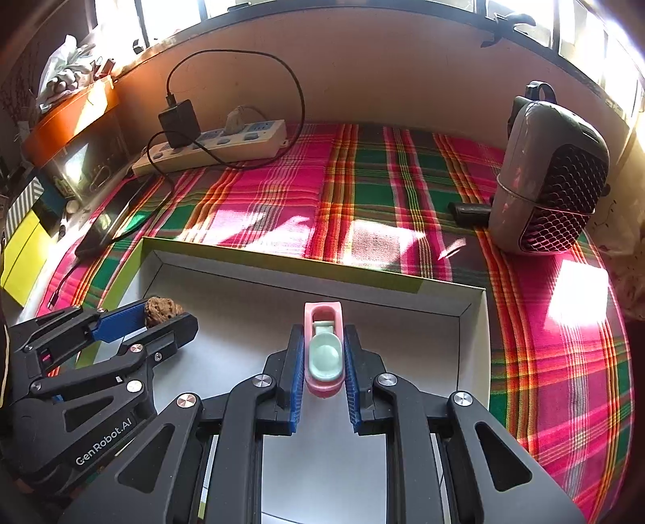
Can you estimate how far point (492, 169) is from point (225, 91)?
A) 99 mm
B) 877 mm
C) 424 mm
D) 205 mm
C)
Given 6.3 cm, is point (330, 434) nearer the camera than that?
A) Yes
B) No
B)
